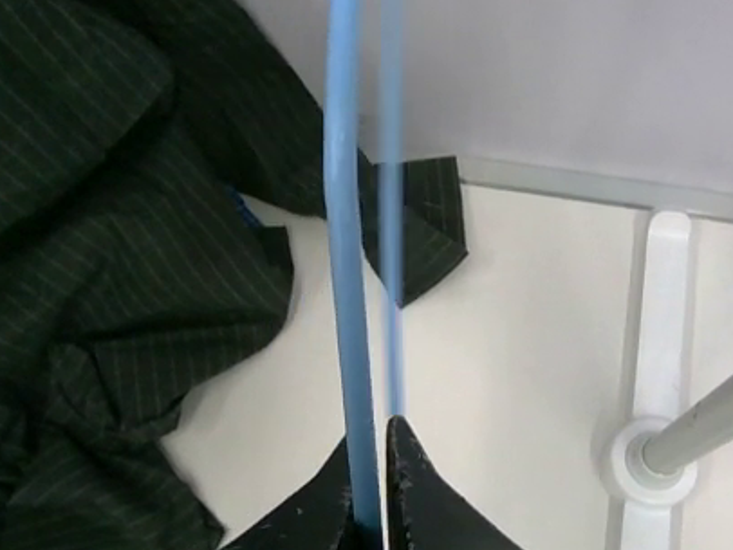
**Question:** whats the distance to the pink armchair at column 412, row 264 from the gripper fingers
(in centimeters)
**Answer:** I can't tell, because I don't see any pink armchair.

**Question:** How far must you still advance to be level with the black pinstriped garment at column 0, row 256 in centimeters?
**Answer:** 24.5 centimetres

